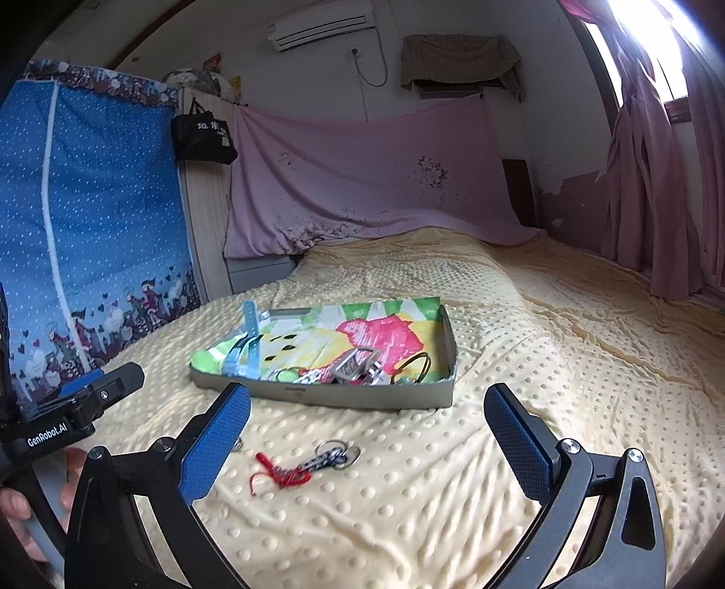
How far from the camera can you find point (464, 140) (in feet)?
4.67

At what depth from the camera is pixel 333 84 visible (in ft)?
4.77

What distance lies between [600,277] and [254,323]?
3.154 ft

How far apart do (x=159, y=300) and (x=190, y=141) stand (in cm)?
76.3

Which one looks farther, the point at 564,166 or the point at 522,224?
the point at 522,224

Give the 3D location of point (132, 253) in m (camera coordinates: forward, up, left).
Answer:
(0.785, 0.202, 0.900)

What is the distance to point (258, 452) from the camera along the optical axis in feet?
0.69

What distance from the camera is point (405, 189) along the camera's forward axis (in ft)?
5.05

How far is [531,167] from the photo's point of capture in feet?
4.51

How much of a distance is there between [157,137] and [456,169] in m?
1.64

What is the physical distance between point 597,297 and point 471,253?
20.04 inches

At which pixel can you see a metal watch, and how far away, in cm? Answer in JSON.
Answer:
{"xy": [356, 364], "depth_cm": 30.9}

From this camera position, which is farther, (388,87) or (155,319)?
(388,87)

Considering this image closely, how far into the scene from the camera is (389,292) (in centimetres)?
68.5

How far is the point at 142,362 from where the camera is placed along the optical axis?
37.6 cm

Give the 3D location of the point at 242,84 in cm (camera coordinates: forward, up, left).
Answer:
(152.6, 175.6, 97.1)

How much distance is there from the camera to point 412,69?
1.25 metres
